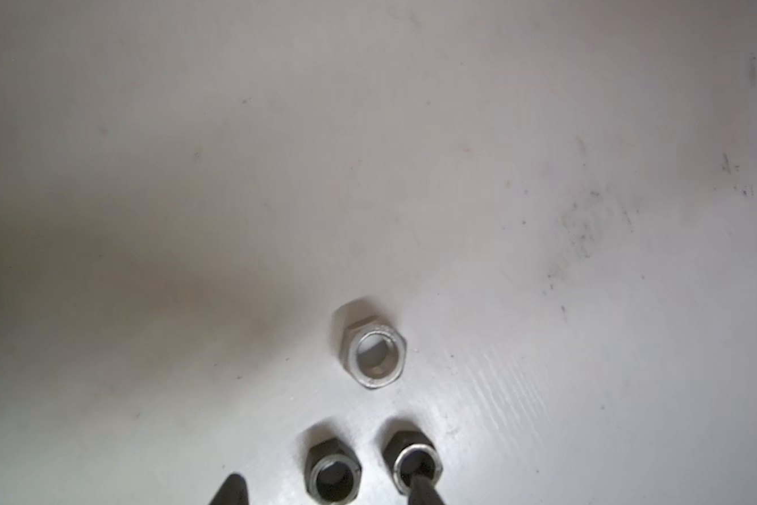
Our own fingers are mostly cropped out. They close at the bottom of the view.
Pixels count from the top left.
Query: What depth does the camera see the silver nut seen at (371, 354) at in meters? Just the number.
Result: 0.154
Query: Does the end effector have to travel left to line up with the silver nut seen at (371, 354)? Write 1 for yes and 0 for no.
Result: 0
